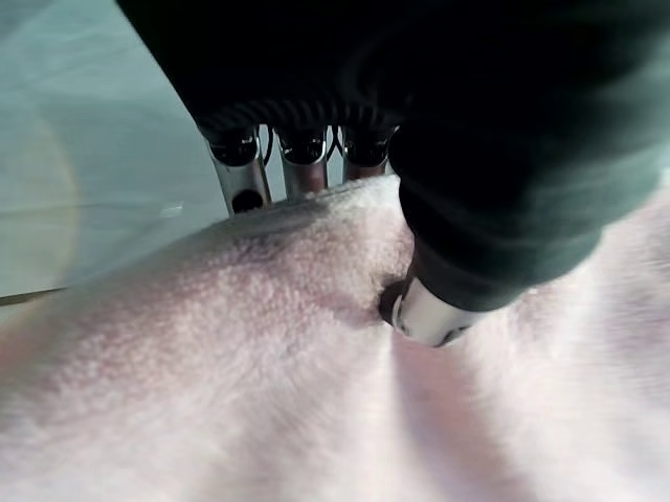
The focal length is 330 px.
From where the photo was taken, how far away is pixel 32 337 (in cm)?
13.9

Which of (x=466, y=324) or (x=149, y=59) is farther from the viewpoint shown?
(x=149, y=59)

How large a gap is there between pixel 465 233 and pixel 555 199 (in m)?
0.016

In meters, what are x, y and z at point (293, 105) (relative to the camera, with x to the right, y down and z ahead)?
(-0.011, -0.036, 0.071)

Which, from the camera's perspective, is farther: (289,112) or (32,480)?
(32,480)

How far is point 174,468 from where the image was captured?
0.145m

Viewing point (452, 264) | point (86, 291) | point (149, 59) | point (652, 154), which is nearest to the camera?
point (652, 154)

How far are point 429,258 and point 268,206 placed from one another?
0.088m

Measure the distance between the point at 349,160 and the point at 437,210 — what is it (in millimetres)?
86

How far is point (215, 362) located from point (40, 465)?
0.072 meters

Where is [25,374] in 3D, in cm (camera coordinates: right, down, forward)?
(-12.6, 4.2, 12.9)

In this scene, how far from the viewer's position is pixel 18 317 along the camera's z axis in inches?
6.00

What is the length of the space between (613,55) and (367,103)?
0.037 m

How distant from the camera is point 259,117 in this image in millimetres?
81

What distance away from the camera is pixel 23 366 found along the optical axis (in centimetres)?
13.1

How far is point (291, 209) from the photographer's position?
0.496 ft

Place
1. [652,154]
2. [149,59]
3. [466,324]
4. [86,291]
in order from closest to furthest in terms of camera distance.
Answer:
[652,154], [466,324], [86,291], [149,59]

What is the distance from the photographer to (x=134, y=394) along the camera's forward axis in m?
0.140

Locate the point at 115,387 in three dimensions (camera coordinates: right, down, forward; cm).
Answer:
(-9.5, 4.9, 13.7)

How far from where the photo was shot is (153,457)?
0.142 m

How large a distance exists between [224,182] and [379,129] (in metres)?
0.072

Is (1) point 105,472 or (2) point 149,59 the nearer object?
(1) point 105,472

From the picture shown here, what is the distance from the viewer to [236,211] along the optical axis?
0.154m
